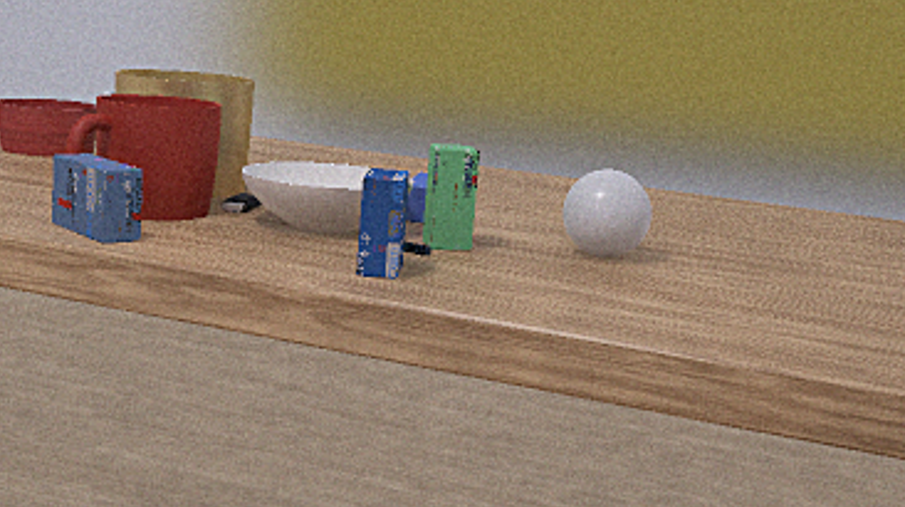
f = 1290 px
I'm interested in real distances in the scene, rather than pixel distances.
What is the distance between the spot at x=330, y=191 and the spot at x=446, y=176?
6.8 cm

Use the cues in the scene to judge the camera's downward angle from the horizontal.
11°

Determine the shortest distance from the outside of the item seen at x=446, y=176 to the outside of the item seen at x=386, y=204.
5.5 cm

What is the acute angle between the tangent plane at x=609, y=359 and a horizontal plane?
90°

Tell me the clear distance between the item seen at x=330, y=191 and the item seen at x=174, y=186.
1.9 cm

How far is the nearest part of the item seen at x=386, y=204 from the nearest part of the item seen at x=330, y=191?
4.8 cm

